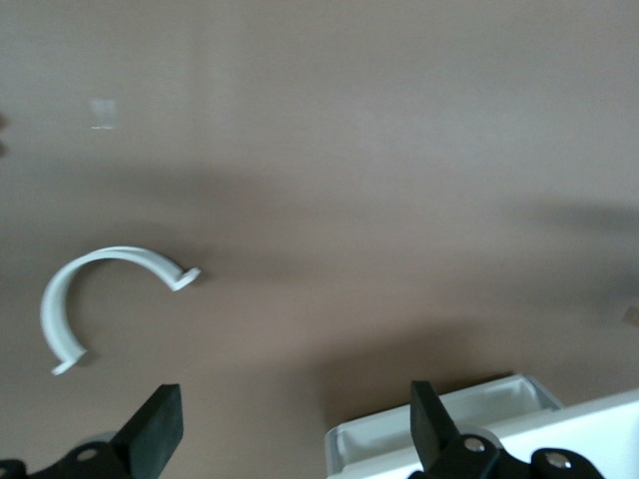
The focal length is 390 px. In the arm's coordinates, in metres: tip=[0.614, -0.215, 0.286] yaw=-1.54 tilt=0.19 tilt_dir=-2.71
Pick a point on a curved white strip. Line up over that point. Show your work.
Curved white strip: pixel (57, 302)
Spot straight below the gripper: (294, 231)
Offset right in the picture ≈ -0.269 m
Offset up in the picture ≈ -0.069 m
Picture right, in the arm's axes = (cos(yaw), sin(yaw)) = (cos(-1.54), sin(-1.54)) = (0.031, -1.000)
Picture up, in the arm's axes = (-sin(yaw), cos(yaw)) = (1.000, 0.031)
Move = offset right * picture right + offset up * picture up = -0.269 * (0.031, -1.000) + (-0.069) * (1.000, 0.031) = (-0.077, 0.267) m
Goal = tip + move = (0.614, -0.215) + (-0.077, 0.267) = (0.537, 0.052) m
Distance to move = sqrt((-0.077)^2 + 0.267^2) = 0.278 m
Lined up to begin with (within 0.02 m)? 0.278 >= 0.02, so no
